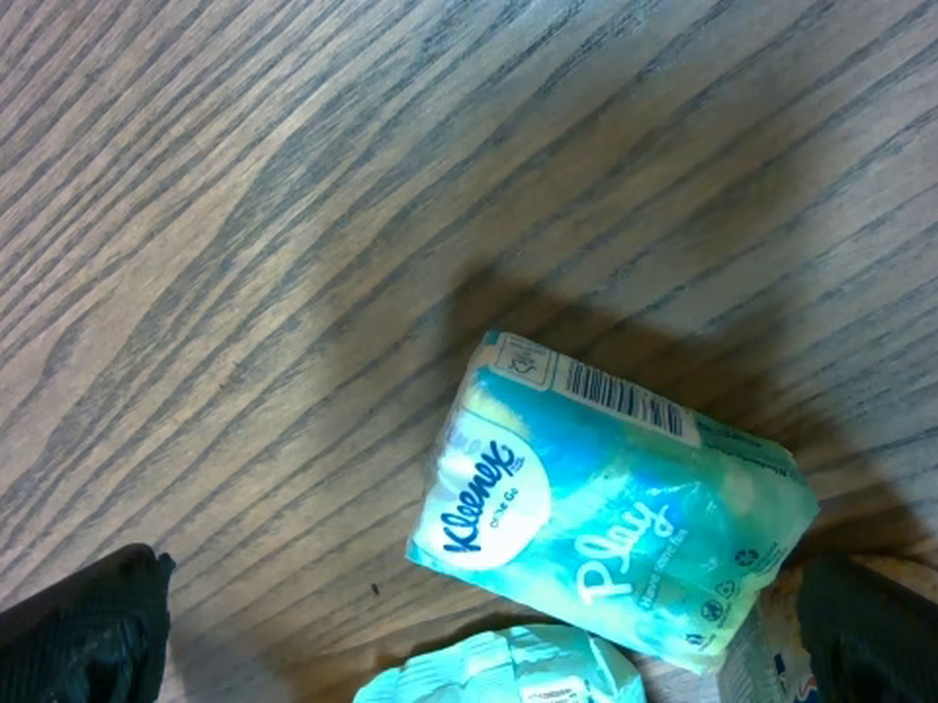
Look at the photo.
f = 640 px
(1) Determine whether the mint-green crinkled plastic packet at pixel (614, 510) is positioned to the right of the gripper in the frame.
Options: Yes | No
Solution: Yes
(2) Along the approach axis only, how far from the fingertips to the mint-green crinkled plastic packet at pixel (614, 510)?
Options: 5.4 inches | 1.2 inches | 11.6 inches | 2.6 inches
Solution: 1.2 inches
